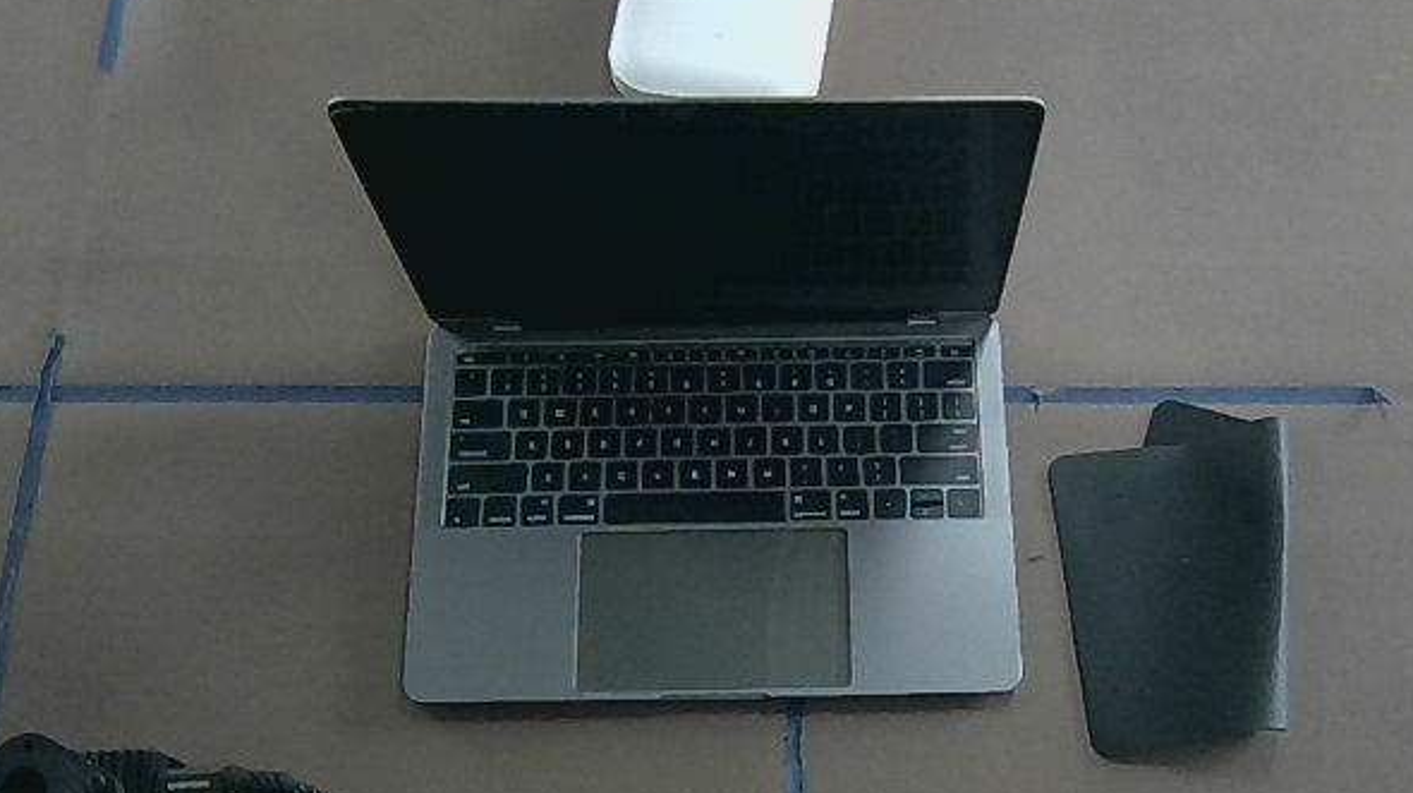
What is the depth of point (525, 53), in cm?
97.8
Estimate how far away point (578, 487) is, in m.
0.86
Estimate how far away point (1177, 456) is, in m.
0.89
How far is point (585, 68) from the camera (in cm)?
97.3
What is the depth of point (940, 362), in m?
0.89
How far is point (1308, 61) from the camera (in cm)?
97.8
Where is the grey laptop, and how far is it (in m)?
(712, 406), 0.890 m
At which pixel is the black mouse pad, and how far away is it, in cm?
(1177, 540), 86.2 cm
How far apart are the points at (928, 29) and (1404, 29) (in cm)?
28.1
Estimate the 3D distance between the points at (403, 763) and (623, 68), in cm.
41.6
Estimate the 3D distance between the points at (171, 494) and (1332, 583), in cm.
60.3
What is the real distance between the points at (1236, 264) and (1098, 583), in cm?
21.2
